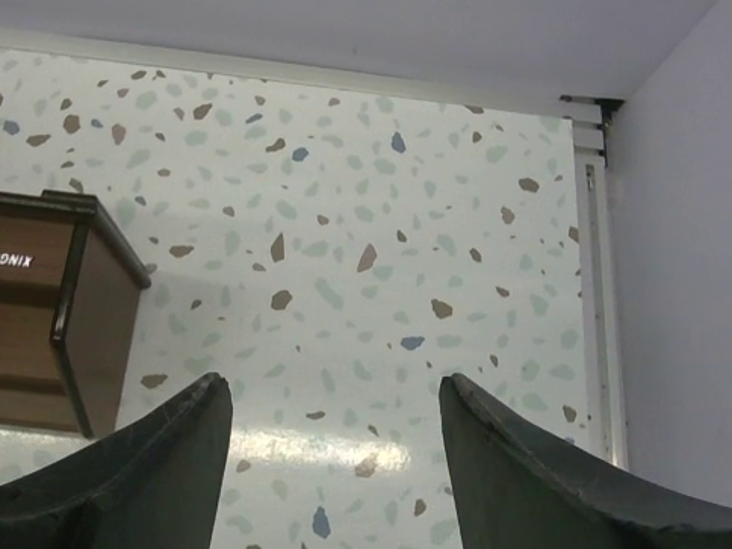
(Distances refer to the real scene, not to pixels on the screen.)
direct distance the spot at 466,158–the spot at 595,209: 13.5 centimetres
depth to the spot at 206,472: 11.8 centimetres
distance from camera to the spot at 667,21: 52.0 centimetres
